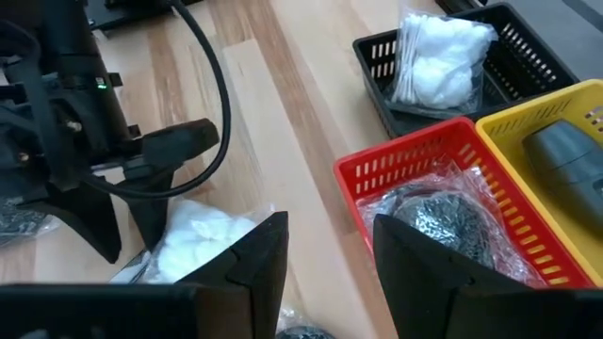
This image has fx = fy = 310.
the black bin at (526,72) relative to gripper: right by 19.7cm, then up by 4.3cm, then forward by 20.1cm
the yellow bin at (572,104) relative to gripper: right by 21.0cm, then up by 2.0cm, then forward by 15.6cm
